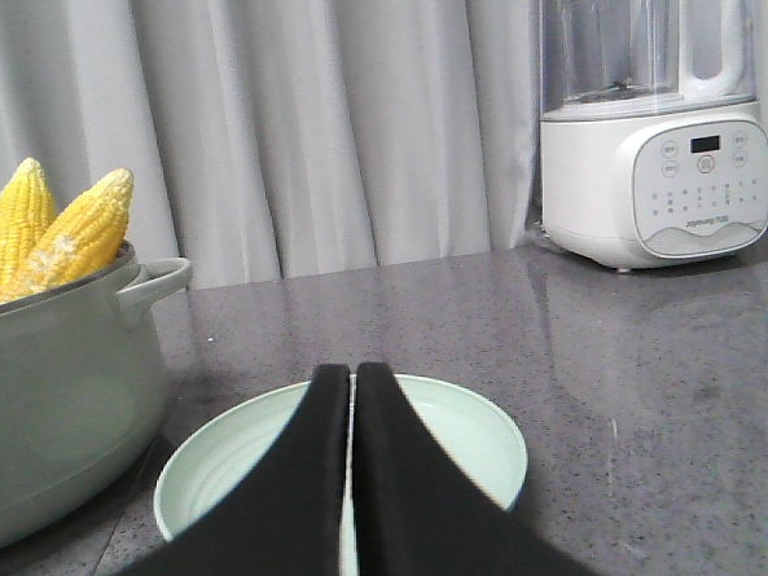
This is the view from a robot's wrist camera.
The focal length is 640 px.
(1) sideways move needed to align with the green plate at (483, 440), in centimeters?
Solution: 7.9 cm right
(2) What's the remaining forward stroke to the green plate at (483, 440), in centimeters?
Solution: 19.9 cm
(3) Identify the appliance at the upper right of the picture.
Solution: A white countertop blender
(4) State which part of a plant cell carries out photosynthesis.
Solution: Photosynthesis takes place in the chloroplasts.
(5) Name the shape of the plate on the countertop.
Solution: Round
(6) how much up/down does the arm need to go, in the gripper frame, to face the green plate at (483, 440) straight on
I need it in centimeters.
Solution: 15.6 cm down
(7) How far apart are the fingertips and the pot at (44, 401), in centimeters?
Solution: 26.8 cm
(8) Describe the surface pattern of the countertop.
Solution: The countertop is dark grey with a fine speckled pattern.
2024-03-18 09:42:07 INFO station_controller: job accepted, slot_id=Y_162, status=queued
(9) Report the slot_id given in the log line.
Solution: The slot_id is Y_162.
